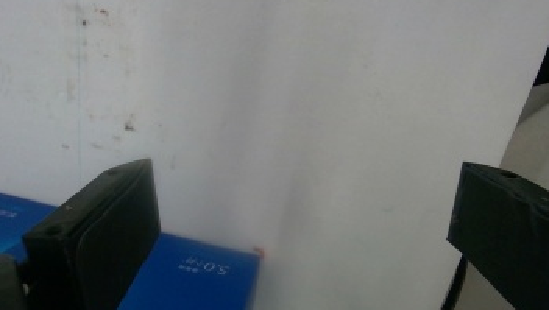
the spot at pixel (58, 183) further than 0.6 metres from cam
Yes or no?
no
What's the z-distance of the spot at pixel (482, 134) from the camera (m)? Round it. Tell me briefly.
About 0.22 metres.
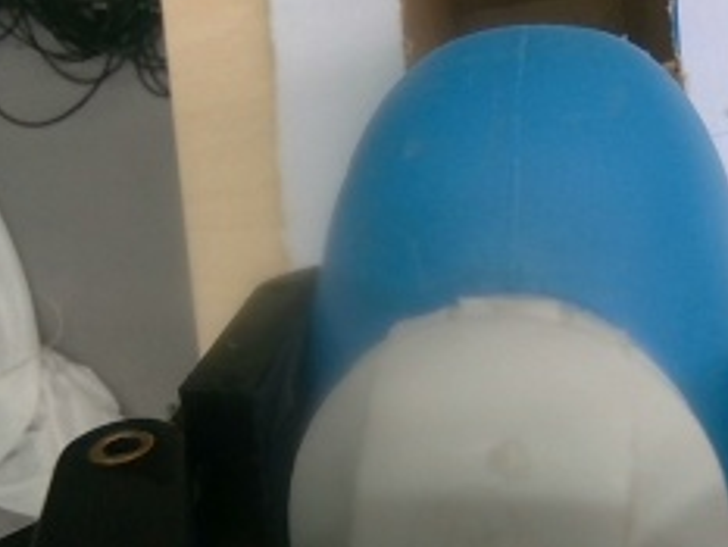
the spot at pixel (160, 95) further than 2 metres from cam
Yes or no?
no
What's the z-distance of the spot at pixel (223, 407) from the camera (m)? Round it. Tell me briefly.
About 0.07 metres.
